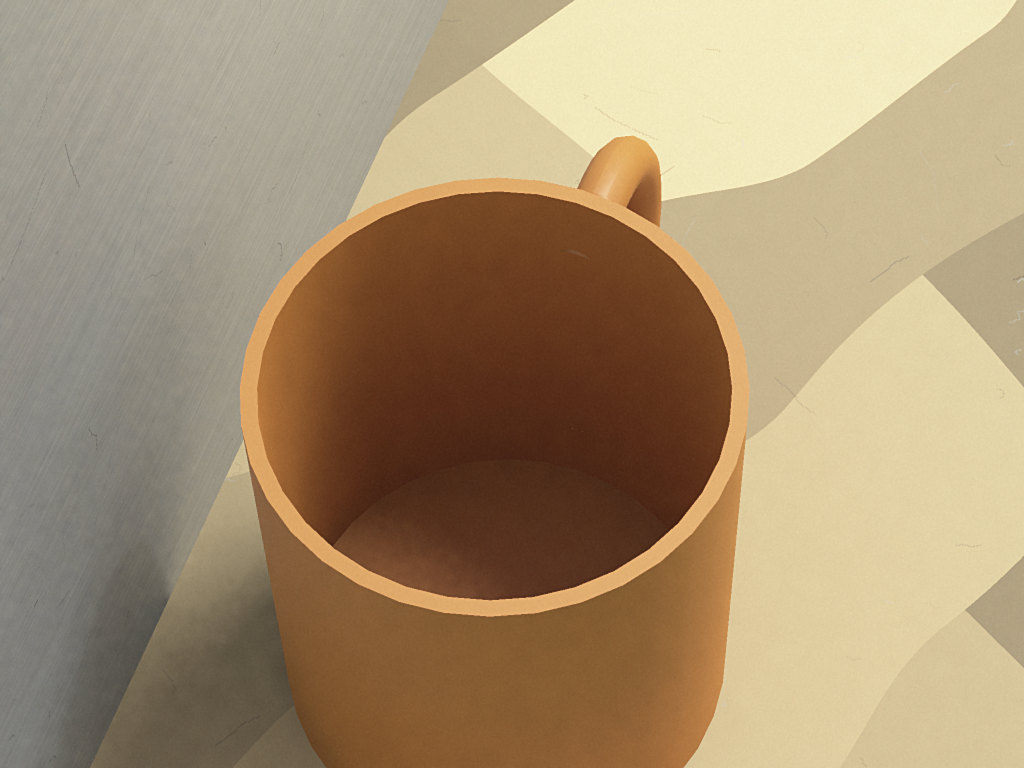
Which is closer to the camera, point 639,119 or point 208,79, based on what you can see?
point 208,79

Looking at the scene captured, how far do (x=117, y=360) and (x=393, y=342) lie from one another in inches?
2.39

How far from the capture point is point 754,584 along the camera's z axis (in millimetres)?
631

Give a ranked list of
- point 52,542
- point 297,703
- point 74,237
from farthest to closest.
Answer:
point 297,703 → point 52,542 → point 74,237

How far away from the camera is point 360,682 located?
554mm

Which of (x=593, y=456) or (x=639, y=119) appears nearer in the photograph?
(x=593, y=456)

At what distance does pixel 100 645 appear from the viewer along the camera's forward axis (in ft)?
1.955

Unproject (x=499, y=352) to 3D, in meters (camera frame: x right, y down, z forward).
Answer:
(-0.002, -0.006, 0.606)

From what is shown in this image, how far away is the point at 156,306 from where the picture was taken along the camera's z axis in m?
0.568

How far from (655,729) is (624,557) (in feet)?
0.195

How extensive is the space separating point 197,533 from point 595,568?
3.25 inches

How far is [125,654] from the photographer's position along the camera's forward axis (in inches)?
24.15

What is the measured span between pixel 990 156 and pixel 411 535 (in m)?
0.158

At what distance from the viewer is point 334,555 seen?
52.1cm

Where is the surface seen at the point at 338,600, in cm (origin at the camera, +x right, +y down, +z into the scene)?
(-3.0, 3.7, 53.0)

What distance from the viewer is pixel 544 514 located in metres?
0.635

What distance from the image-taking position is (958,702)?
0.617 metres

